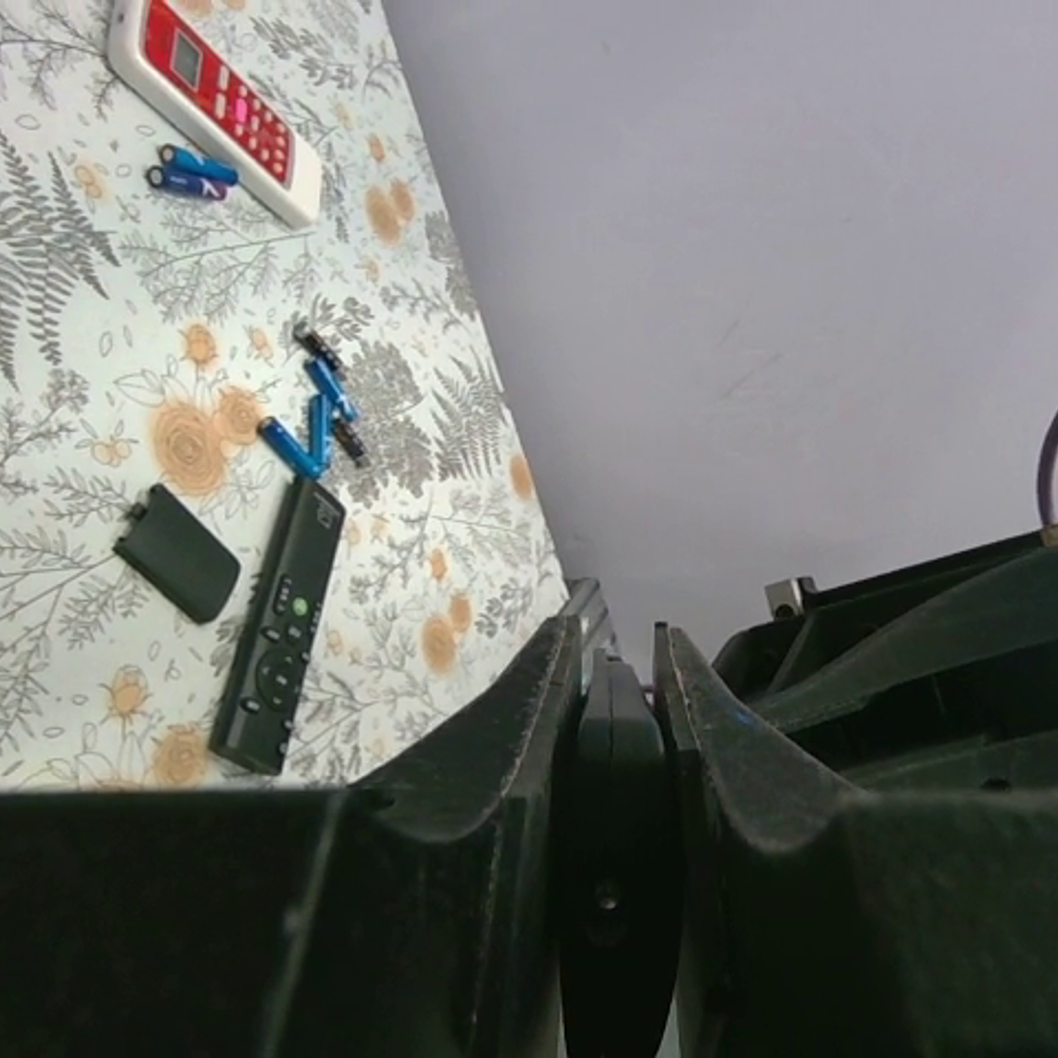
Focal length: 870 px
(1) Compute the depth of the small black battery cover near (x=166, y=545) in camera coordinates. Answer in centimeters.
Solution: 37.1 centimeters
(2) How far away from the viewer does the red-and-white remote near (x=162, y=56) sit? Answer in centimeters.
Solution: 40.6 centimeters
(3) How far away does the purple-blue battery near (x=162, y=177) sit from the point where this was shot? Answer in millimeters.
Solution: 407 millimeters
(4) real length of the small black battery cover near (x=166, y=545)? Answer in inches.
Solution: 2.2 inches
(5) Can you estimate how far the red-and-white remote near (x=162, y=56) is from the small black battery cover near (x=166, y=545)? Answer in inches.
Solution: 9.3 inches
